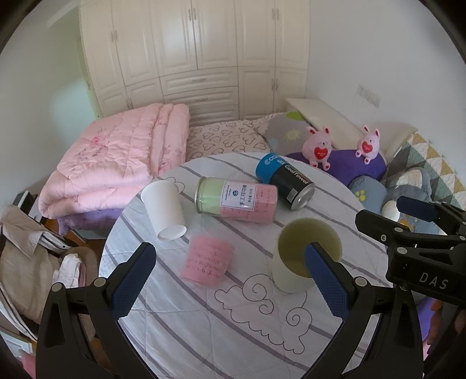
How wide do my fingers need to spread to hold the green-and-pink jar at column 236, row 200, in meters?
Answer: ~0.059 meters.
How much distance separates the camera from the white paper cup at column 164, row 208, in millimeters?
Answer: ~272 millimeters.
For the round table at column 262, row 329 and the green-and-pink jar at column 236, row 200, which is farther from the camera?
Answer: The green-and-pink jar.
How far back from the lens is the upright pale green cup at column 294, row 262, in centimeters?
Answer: ~24.5 centimeters.
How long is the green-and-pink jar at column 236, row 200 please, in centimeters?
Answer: ~13.1 centimeters.
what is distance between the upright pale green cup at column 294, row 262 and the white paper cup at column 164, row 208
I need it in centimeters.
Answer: ~21.8 centimeters.
